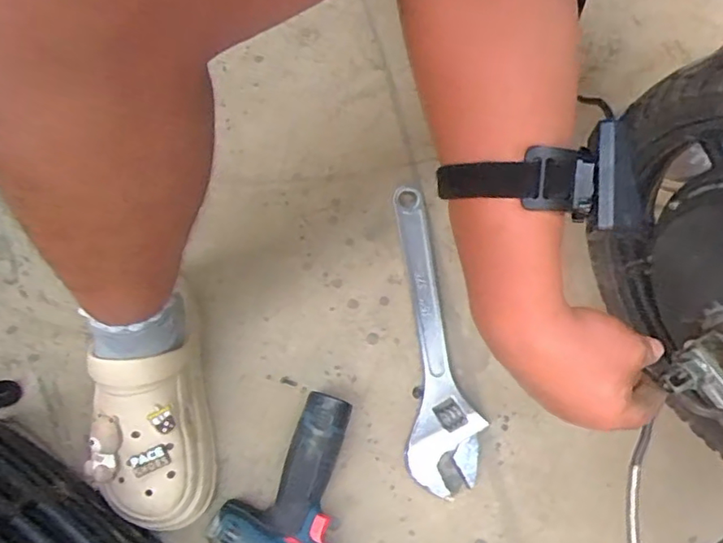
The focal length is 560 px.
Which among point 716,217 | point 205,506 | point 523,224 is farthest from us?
point 205,506

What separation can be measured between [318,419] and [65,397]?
0.891ft

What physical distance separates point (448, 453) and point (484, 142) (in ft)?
1.266

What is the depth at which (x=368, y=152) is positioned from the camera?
0.707 meters

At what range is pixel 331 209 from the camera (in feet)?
2.266

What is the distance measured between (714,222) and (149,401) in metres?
0.501

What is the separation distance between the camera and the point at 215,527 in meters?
0.547

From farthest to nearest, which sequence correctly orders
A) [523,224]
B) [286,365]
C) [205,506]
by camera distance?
[286,365]
[205,506]
[523,224]

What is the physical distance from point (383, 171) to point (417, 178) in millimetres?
43

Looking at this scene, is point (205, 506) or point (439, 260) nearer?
point (205, 506)

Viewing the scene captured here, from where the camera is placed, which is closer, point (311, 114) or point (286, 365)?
point (286, 365)

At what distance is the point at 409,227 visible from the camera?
68.2 cm

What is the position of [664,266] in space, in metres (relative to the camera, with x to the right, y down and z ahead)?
(0.260, -0.005, 0.481)

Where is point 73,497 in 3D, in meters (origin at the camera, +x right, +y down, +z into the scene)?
(-0.269, 0.211, 0.526)

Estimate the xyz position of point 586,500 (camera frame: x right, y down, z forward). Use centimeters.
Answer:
(24.2, 24.6, 60.5)

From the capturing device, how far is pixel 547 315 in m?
0.331

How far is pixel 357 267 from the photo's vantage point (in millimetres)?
671

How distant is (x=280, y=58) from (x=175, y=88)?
20.43 inches

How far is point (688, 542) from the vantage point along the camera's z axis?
60.8cm

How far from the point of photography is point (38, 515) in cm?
46.2

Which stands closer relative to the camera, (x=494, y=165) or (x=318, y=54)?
(x=494, y=165)

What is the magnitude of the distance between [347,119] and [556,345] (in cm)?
47.3

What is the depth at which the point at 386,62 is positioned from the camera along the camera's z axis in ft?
2.468
